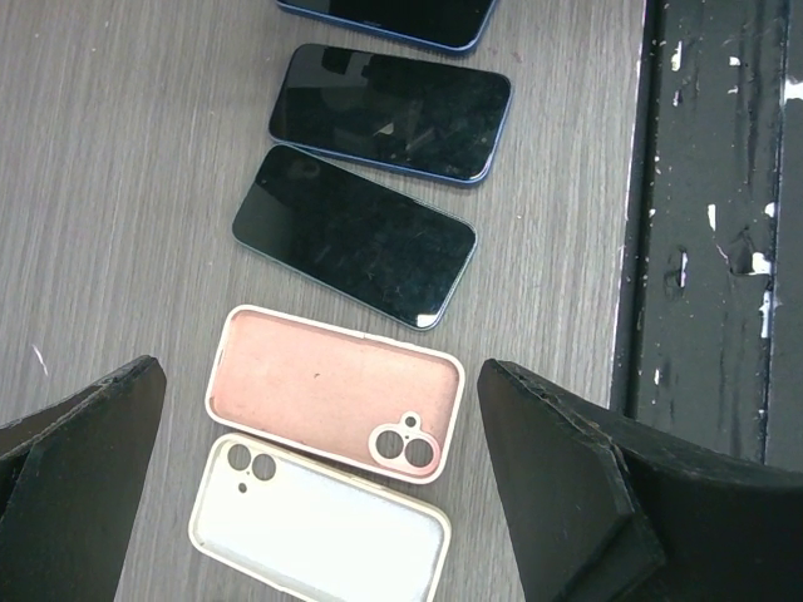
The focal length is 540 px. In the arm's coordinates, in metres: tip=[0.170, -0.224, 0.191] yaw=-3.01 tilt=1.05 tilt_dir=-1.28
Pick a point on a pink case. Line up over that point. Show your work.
Pink case: at (338, 391)
Where the gripper would land: (414, 378)
Offset right in the image ≈ -0.046 m
Offset up in the image ≈ -0.008 m
Image right, in the arm's axes = (cos(yaw), sin(yaw)) = (cos(-3.01), sin(-3.01)) = (-0.991, -0.131)
Image up, in the arm's axes = (-sin(yaw), cos(yaw)) = (0.131, -0.991)
Move = offset right × image right + offset up × image up = -0.046 × (-0.991, -0.131) + (-0.008) × (0.131, -0.991) = (0.045, 0.014) m
New position = tip + move = (0.170, -0.224) + (0.045, 0.014) = (0.215, -0.210) m
Length of the move = √(0.045² + 0.014²) = 0.047 m
Lined up to begin with (within 0.02 m)? 0.047 ≥ 0.02, so no
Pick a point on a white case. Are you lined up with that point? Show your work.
White case: at (338, 539)
Where the gripper would land: (414, 378)
Offset right in the image ≈ -0.047 m
Offset up in the image ≈ -0.094 m
Image right, in the arm's axes = (cos(yaw), sin(yaw)) = (cos(-3.01), sin(-3.01)) = (-0.991, -0.131)
Image up, in the arm's axes = (-sin(yaw), cos(yaw)) = (0.131, -0.991)
Move = offset right × image right + offset up × image up = -0.047 × (-0.991, -0.131) + (-0.094) × (0.131, -0.991) = (0.034, 0.099) m
New position = tip + move = (0.170, -0.224) + (0.034, 0.099) = (0.204, -0.125) m
Length of the move = √(0.034² + 0.099²) = 0.105 m
Lined up (within 0.02 m)? 0.105 ≥ 0.02, so no
